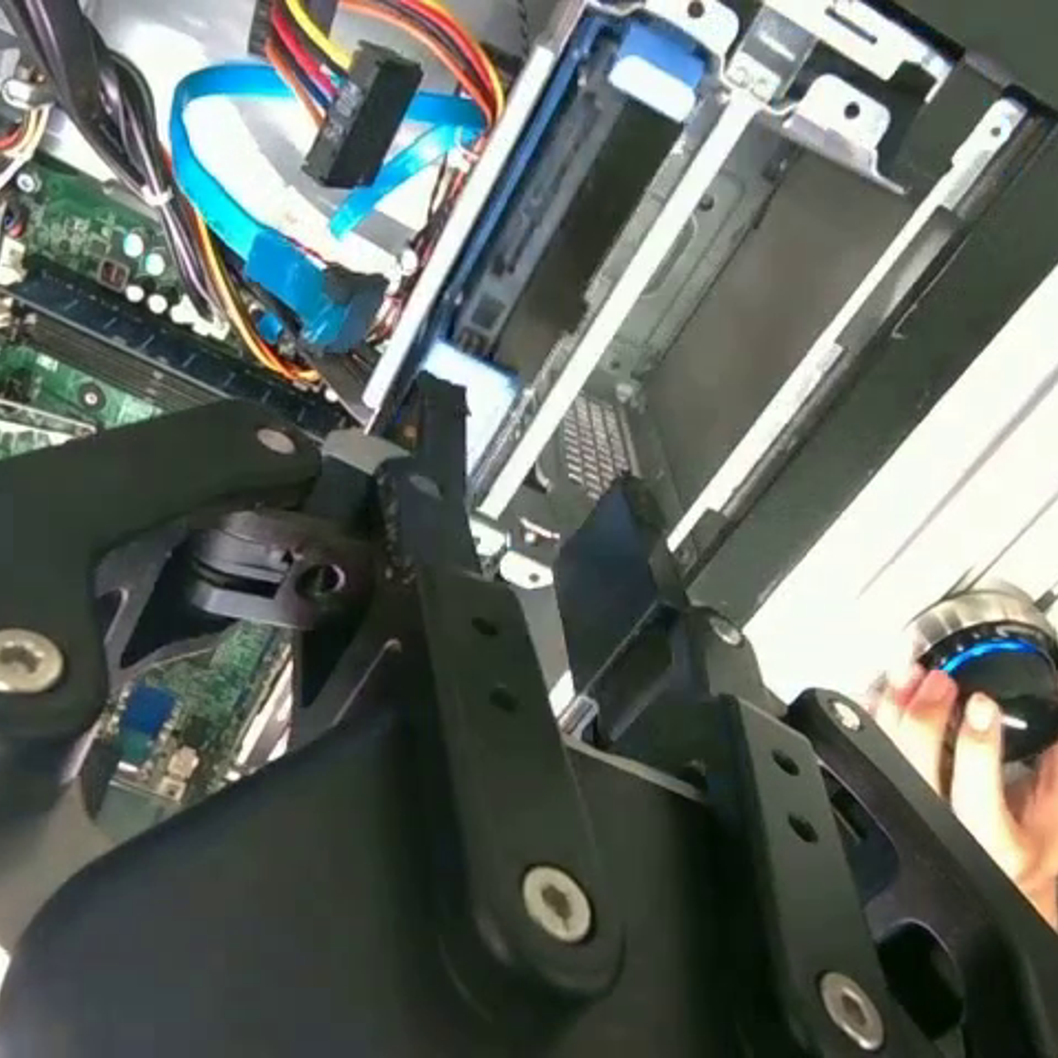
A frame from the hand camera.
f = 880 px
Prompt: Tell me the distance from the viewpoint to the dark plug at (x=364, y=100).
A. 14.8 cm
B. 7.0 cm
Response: A

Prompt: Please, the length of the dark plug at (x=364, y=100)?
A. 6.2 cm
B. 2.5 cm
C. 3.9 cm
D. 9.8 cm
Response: B

